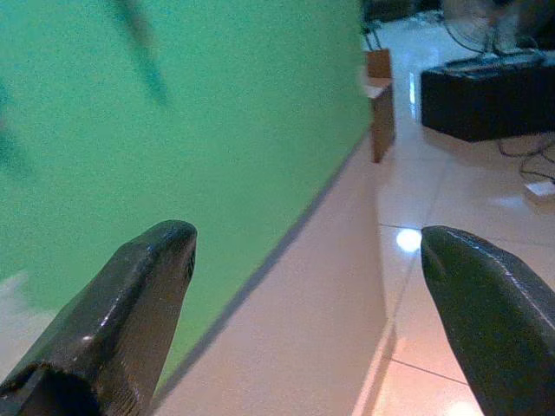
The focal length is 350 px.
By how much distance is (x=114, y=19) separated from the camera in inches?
7.86

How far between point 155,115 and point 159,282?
0.178 meters

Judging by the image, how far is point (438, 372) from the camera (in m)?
0.803

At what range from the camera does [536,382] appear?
61 millimetres

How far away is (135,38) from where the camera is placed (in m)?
0.211

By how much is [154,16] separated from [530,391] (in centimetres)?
25.8

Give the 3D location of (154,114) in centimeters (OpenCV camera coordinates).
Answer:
(-8.1, -6.4, 22.6)

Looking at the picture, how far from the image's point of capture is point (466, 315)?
3.16 inches

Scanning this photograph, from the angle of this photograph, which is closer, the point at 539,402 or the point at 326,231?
the point at 539,402

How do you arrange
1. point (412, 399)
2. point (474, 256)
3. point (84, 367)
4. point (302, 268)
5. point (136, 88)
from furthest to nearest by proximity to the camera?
1. point (412, 399)
2. point (302, 268)
3. point (136, 88)
4. point (474, 256)
5. point (84, 367)

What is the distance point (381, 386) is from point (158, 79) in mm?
825

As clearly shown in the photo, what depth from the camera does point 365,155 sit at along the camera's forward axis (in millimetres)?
624

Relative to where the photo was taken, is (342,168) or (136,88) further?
(342,168)

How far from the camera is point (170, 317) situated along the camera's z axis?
8.5 centimetres

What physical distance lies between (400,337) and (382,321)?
0.083 m

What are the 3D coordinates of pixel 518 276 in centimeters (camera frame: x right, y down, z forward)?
(4.8, 1.3, 7.0)

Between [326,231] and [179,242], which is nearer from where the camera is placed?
[179,242]

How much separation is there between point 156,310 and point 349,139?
508 mm

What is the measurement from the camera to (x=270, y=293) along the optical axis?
0.399 metres

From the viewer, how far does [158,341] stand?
0.078 metres

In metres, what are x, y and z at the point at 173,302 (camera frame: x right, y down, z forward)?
(-0.026, 0.022, 0.087)

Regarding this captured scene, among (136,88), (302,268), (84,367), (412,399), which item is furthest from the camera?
(412,399)

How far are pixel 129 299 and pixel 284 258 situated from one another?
355 mm
